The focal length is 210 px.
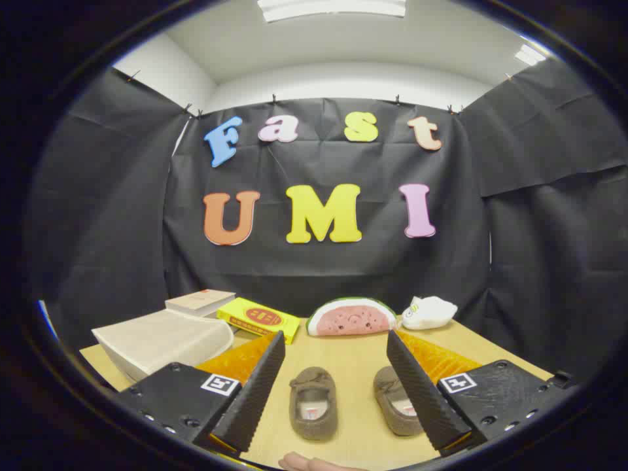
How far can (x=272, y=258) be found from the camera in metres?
1.000

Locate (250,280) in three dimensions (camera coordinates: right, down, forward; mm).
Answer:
(-318, 250, 994)

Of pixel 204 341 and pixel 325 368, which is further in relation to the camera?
pixel 325 368

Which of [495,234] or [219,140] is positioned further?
[219,140]

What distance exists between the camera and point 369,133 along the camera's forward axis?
103.4 cm

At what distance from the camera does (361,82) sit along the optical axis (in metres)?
1.081

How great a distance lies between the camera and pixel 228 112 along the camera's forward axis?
1.133m

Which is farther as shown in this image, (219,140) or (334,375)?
(219,140)

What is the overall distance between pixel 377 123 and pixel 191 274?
1.450 meters

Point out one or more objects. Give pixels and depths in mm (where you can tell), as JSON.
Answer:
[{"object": "watermelon-slice plushie", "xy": [350, 316], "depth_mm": 618}, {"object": "bench", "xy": [348, 356], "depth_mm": 486}, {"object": "storage box", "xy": [161, 341]}, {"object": "yellow carton", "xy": [258, 318], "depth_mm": 632}, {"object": "pale flat box", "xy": [201, 301], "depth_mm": 660}]

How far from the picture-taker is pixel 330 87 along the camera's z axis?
1.097m

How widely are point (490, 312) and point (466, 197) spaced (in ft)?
2.451

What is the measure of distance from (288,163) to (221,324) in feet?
3.082

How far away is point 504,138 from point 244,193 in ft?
4.793

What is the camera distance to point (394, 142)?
39.93 inches

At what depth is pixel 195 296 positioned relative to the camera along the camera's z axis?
731 millimetres

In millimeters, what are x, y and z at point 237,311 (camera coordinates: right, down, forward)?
(-267, 289, 642)

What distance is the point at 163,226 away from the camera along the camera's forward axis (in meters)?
1.014
